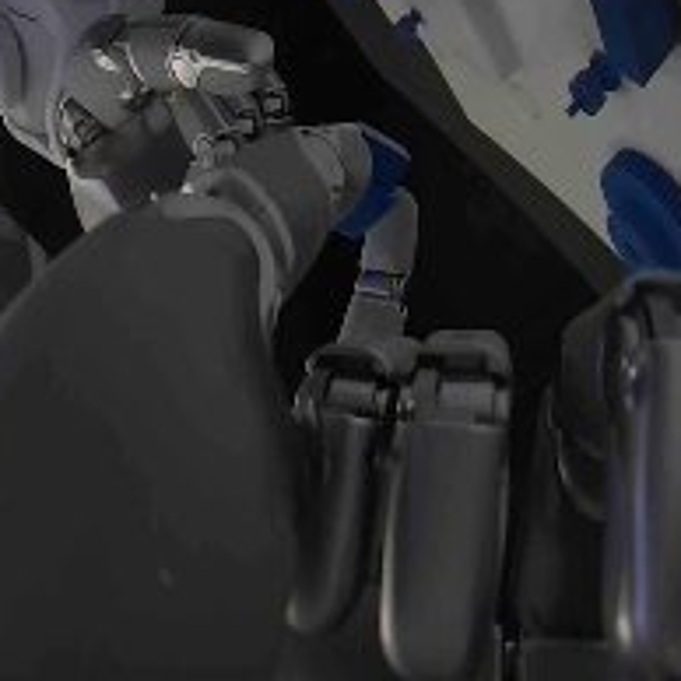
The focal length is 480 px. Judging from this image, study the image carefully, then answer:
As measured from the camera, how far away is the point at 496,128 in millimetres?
350

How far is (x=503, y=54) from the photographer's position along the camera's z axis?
0.723 feet

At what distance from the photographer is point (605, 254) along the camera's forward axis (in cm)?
32.4

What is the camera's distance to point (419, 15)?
266 mm

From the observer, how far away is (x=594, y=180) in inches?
9.38

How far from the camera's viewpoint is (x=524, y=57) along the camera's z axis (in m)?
0.22

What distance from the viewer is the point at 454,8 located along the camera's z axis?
21.2cm

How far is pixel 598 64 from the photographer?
0.15 meters
